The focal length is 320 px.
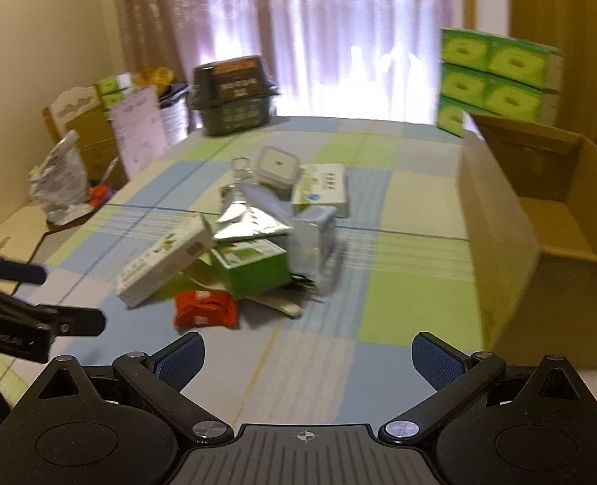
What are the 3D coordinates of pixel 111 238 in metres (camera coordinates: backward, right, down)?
(-0.445, -0.285, -0.008)

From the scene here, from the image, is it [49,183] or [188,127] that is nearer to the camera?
[49,183]

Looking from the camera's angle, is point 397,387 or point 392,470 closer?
point 392,470

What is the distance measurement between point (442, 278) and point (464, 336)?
79 mm

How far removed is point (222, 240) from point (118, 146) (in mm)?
1047

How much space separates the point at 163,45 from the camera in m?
1.49

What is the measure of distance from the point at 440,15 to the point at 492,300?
4.704 feet

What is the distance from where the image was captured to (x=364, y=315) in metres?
0.30

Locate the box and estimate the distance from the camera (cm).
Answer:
[570, 233], 35.9 cm

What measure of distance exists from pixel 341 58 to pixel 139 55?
1.18 m

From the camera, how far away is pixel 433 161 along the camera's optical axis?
1.806ft

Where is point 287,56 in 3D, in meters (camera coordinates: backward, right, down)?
(-1.412, -0.056, -0.903)

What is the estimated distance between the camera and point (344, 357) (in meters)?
0.27

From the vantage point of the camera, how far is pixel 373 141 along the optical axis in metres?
0.64

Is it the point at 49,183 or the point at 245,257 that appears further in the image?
the point at 49,183

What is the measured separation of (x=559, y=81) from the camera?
42.1 cm

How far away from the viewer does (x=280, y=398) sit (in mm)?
238

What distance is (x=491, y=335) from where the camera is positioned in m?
0.23
